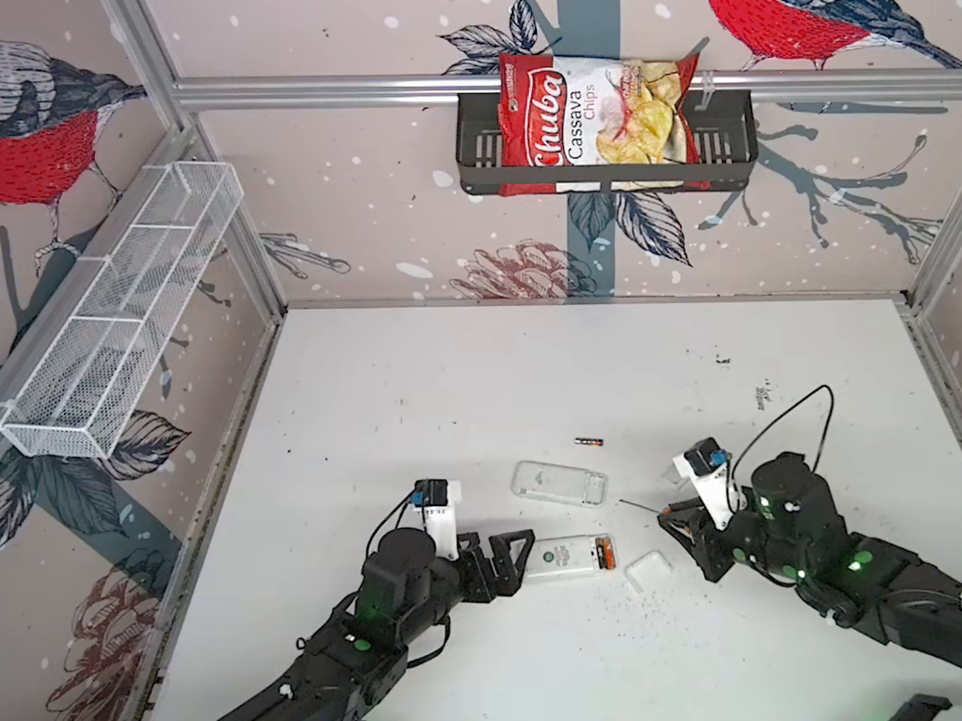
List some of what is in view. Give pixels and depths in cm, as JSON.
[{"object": "red cassava chips bag", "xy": [554, 112], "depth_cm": 88.3}]
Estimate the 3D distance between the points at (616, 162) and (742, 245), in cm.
39.0
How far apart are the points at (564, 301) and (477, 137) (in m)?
0.38
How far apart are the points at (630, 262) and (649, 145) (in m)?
0.36
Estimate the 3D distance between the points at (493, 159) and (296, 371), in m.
0.51
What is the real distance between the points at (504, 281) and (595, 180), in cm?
38.2
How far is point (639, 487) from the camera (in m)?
0.99
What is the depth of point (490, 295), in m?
1.28
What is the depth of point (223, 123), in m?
1.01
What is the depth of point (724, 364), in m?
1.15
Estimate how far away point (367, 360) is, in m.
1.15
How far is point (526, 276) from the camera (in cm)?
124.9
